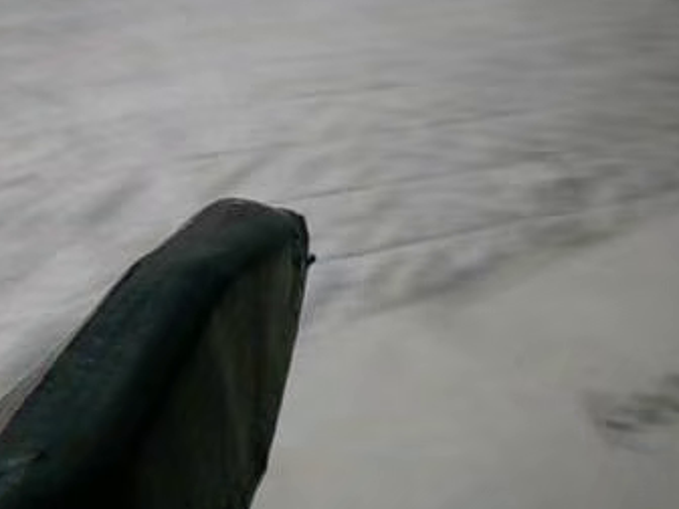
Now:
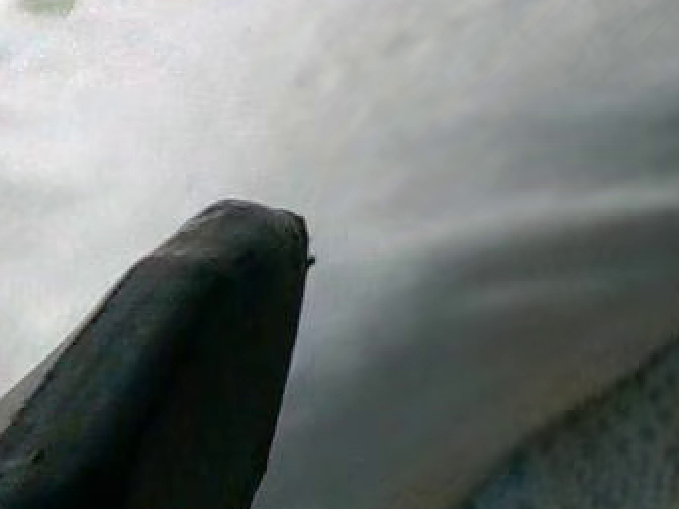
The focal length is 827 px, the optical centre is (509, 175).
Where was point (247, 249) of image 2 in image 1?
on the gripper
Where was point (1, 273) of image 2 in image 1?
out of view
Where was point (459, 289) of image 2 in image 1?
out of view
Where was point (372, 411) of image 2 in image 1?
out of view
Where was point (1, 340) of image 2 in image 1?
out of view
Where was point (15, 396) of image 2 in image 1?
on the gripper
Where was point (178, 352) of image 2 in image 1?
on the gripper
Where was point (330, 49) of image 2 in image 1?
out of view
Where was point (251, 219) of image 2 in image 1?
on the gripper
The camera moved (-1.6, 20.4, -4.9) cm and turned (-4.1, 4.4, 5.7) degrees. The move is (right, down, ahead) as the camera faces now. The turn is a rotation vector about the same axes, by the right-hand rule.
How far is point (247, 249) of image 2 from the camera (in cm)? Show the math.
Match in image 1: it moves with the camera, so can't triangulate
Depth ≈ 8.4 cm
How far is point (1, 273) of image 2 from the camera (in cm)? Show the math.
Match in image 1: out of view, so can't triangulate
Depth ≈ 26.8 cm
